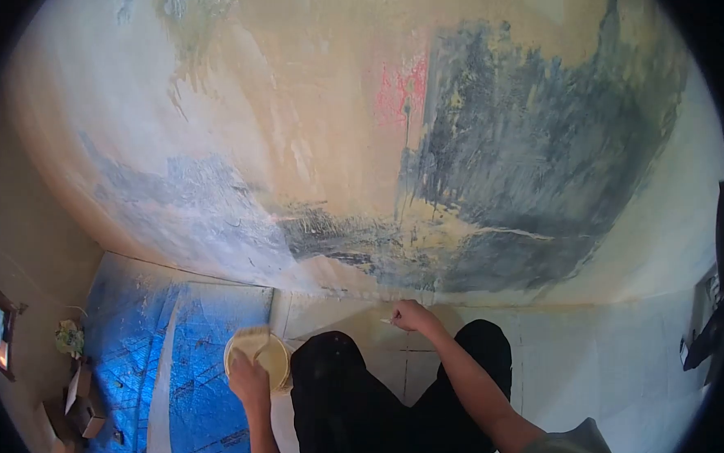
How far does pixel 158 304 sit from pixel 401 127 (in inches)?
45.37

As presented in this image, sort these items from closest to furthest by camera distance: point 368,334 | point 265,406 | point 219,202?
point 265,406
point 219,202
point 368,334

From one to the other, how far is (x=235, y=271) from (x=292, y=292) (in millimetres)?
216

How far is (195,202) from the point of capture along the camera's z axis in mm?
498

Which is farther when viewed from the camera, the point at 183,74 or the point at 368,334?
the point at 368,334

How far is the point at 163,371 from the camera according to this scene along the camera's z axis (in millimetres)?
614

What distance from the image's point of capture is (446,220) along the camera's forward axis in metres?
0.447

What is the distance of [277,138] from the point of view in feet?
1.146

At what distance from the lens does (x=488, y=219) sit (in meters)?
0.423

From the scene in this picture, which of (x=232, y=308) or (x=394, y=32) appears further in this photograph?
(x=232, y=308)

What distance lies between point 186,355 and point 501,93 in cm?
111.1

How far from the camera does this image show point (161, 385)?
578 mm

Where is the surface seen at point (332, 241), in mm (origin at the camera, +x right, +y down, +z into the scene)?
(-65, 32, 550)

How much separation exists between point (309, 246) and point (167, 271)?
858mm

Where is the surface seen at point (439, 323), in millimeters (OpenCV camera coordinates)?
(155, 189, 456)

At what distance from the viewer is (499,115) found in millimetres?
268

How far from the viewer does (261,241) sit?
1.943 feet

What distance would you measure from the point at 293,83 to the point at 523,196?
0.392 meters

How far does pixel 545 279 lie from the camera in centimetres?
57.8

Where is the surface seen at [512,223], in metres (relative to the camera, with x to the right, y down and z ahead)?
(0.290, -0.008, 0.422)

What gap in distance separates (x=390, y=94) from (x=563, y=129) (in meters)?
0.254

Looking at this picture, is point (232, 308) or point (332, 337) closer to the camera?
point (332, 337)

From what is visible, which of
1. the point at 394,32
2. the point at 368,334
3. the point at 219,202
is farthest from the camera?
the point at 368,334
